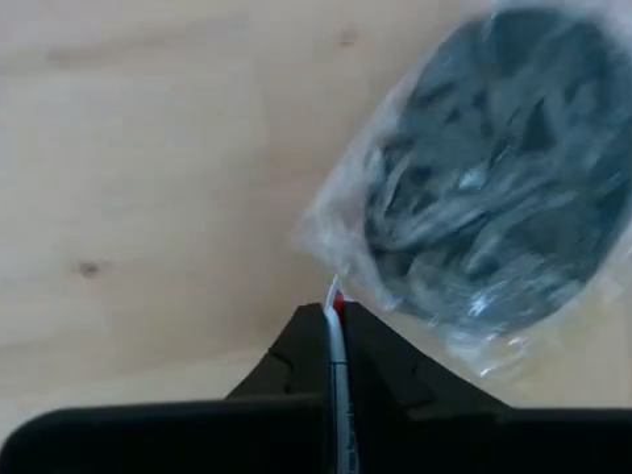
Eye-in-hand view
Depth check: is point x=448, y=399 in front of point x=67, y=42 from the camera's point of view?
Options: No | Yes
Yes
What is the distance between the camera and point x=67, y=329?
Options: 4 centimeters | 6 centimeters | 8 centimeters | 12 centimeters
12 centimeters
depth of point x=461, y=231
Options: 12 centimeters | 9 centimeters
12 centimeters
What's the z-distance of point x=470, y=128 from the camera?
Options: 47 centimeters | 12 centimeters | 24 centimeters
12 centimeters
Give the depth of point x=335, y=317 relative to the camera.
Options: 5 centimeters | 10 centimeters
10 centimeters
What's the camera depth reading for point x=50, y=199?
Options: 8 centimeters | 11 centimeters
11 centimeters
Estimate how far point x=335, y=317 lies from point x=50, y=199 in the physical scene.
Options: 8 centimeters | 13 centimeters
8 centimeters
